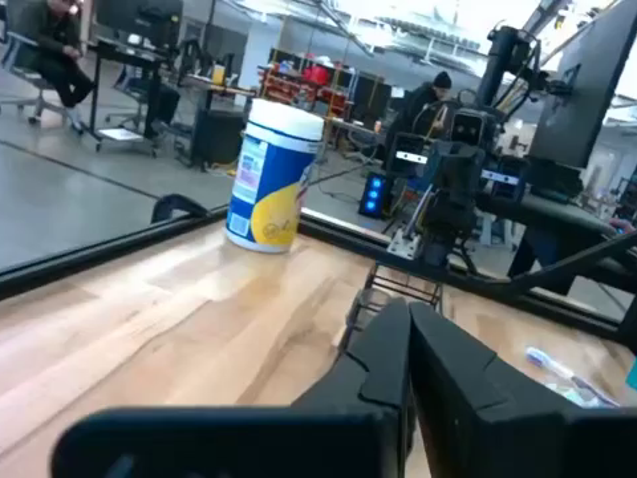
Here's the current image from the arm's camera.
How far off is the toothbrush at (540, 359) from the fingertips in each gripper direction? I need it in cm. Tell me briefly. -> The move is 17.2 centimetres to the right, 21.6 centimetres down and 29.1 centimetres forward.
